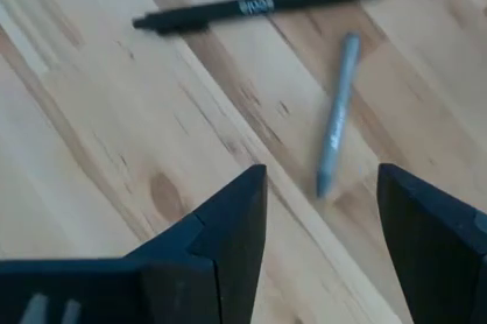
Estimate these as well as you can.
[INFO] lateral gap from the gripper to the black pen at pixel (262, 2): left by 1.0 in
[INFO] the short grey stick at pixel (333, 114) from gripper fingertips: 3.7 in
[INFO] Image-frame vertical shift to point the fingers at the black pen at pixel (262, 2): up
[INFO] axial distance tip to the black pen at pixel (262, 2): 4.6 in
